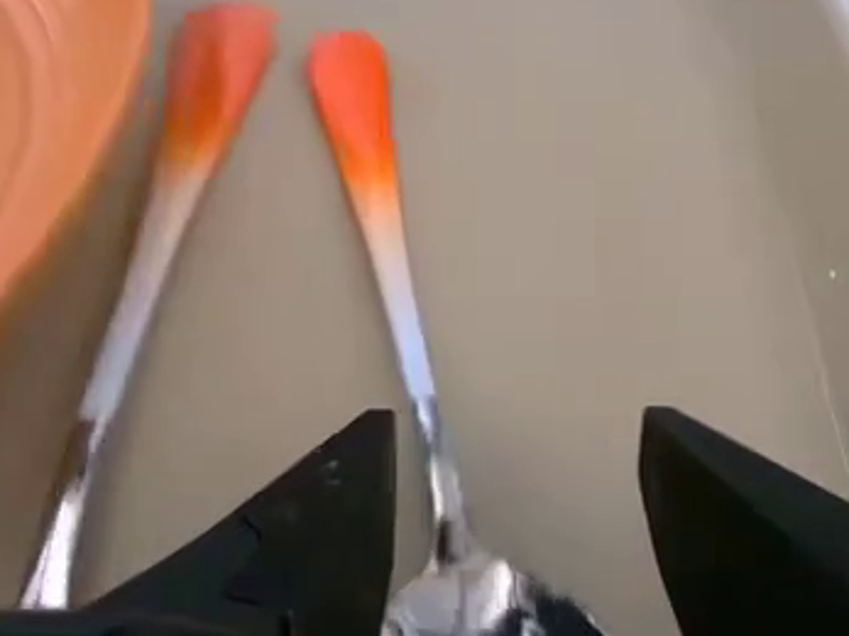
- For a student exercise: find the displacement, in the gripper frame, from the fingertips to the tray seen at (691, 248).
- Should be 36 mm to the right, 16 mm up and 48 mm forward.
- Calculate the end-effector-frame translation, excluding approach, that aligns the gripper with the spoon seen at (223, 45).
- It needs 57 mm to the left and 51 mm up.
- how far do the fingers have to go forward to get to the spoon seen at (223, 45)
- That'd be 77 mm.
